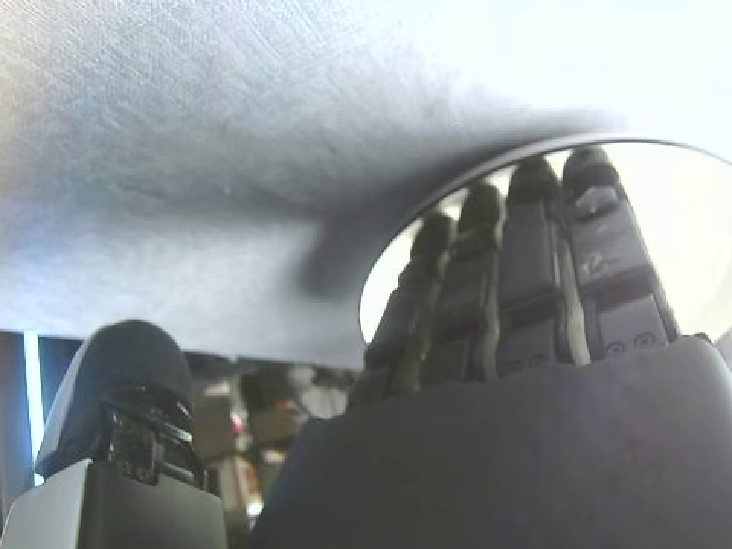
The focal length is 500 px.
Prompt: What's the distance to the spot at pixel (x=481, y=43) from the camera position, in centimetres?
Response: 13.0 centimetres.

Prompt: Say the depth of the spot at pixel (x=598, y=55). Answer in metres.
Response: 0.143 metres.

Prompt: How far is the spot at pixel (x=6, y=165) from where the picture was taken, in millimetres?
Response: 137 millimetres.

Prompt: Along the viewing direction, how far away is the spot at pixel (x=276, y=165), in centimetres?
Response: 16.3 centimetres.

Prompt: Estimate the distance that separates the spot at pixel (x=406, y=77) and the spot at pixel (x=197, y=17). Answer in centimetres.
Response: 5.4 centimetres.

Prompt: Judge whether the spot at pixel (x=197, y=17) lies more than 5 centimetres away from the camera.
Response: Yes.

